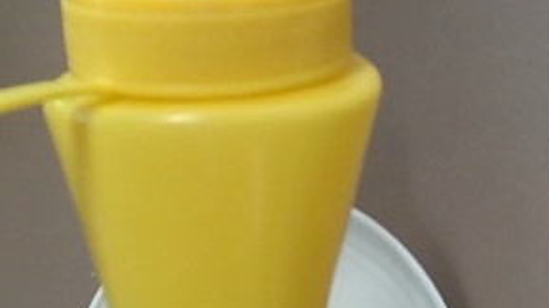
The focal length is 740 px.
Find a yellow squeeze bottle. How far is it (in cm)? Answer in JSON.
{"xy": [217, 160], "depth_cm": 8.9}
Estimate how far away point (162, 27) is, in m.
0.087
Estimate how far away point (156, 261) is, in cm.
9.4
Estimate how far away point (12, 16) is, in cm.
48.9
